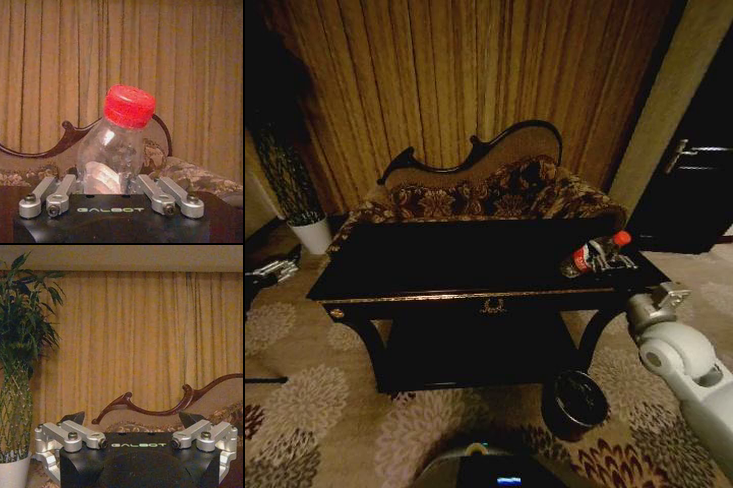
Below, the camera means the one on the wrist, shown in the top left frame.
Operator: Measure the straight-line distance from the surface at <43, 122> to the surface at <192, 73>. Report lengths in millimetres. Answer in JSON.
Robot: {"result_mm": 1561}
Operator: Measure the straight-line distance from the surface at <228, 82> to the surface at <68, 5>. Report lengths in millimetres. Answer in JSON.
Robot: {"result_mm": 1767}
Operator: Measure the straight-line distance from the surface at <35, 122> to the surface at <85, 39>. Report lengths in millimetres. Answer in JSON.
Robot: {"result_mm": 950}
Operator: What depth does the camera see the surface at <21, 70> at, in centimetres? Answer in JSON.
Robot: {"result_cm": 225.2}
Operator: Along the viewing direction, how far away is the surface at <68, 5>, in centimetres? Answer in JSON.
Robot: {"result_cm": 231.0}
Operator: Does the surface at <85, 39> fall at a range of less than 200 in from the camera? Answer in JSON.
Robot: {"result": true}
